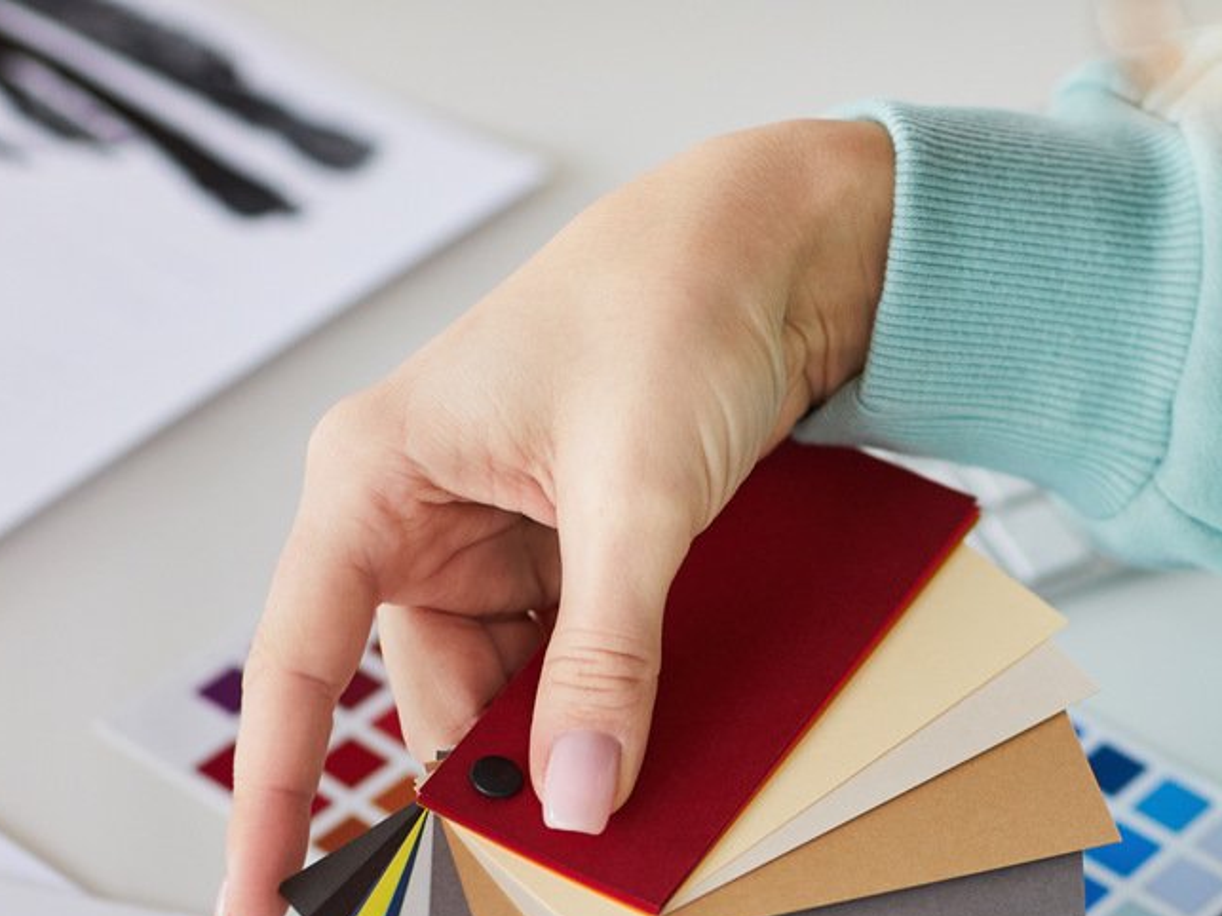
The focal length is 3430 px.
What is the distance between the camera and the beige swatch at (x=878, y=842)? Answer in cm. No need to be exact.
54

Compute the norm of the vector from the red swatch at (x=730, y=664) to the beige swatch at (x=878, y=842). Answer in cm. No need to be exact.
4

